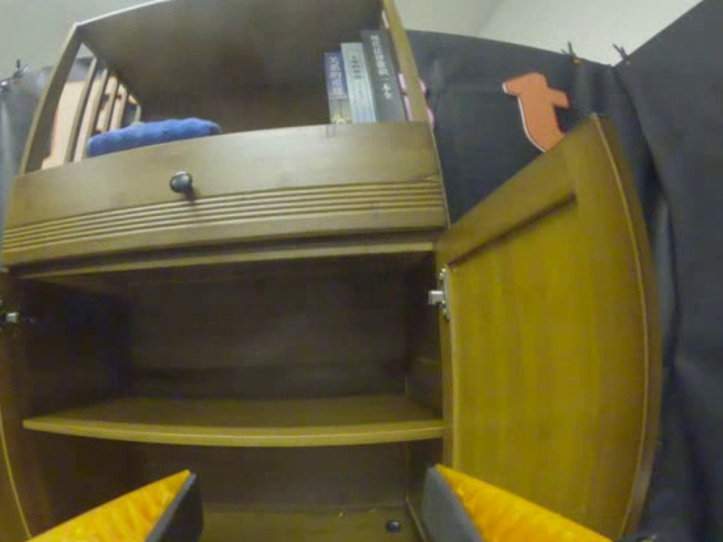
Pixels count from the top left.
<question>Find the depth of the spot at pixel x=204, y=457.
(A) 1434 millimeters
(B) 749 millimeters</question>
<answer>B</answer>
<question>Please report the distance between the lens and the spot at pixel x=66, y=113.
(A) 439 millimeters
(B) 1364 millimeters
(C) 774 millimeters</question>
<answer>C</answer>
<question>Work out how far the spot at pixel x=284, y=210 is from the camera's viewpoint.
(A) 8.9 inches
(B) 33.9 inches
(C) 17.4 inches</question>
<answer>C</answer>
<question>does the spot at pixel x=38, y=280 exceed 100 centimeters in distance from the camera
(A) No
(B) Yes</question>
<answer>A</answer>
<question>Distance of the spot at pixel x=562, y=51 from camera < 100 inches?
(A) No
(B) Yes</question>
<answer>B</answer>
